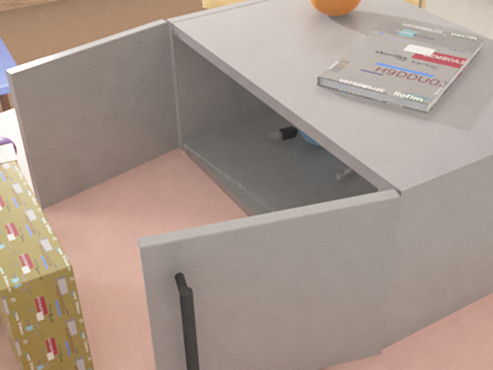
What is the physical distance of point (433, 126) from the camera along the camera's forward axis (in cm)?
70.6

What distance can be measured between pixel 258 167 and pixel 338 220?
0.394 m

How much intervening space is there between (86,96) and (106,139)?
74 millimetres

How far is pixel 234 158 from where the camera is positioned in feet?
3.314

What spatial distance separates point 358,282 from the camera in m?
0.654

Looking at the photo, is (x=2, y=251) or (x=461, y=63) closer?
(x=2, y=251)

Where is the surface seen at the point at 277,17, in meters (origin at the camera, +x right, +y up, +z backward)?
(0.042, 0.225, -0.951)

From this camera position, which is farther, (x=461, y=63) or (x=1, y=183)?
(x=461, y=63)

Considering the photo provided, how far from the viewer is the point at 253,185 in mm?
954

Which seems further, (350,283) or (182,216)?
(182,216)

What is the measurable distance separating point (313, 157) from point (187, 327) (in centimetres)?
48.1

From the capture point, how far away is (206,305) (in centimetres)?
61.6

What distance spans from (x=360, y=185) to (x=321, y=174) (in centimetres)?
5.7

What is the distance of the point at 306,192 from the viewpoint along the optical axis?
3.078 ft

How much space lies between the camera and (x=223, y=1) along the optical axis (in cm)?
248.9

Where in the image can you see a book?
[402, 65]

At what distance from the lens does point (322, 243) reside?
614 millimetres

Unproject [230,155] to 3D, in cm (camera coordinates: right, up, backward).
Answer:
(-2.3, 4.3, -101.7)
